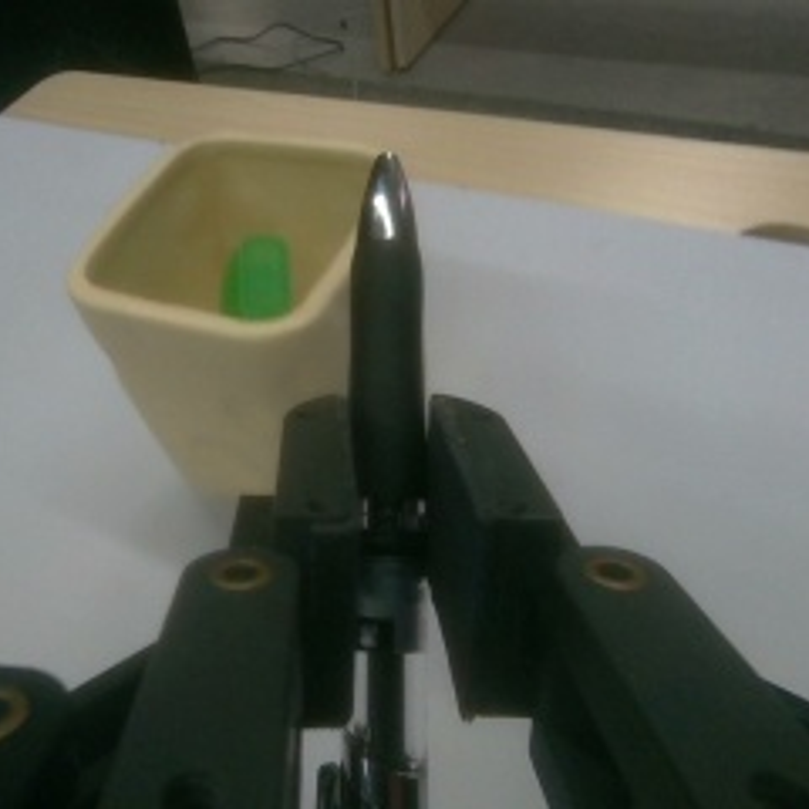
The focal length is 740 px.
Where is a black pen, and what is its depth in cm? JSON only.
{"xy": [385, 318], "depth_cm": 9.2}
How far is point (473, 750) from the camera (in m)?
0.218
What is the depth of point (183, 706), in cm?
5.2
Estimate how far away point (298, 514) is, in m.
0.073
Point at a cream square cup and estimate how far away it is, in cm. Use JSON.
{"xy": [200, 338], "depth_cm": 18.9}
